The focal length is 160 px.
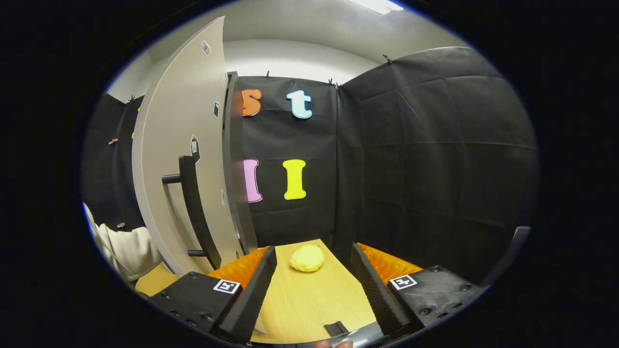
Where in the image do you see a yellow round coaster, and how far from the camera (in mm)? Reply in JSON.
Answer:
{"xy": [306, 258], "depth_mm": 593}

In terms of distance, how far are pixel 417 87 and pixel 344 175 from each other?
2.648 ft

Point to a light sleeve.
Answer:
(125, 246)

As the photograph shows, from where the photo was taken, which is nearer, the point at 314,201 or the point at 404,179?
the point at 404,179

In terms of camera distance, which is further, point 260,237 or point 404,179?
point 260,237

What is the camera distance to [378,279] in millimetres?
72

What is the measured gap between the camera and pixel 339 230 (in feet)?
3.72

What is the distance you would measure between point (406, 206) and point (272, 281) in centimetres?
72.4

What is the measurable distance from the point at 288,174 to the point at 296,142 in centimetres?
24.9

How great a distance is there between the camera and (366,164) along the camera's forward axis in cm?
86.7

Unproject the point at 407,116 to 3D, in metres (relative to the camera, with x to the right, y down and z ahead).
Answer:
(0.446, -0.322, 0.563)

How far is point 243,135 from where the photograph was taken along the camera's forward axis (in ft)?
2.94

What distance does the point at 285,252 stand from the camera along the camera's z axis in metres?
0.80

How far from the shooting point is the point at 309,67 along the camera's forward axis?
105.0 cm

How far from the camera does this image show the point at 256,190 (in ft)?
3.15

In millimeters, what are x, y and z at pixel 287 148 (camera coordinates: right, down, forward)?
(-152, -221, 1017)

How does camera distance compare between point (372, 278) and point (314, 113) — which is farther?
point (314, 113)

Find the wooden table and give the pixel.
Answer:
[309,300]

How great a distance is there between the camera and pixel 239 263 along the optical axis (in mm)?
97

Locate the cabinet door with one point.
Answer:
(179, 125)

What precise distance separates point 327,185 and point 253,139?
0.64 meters
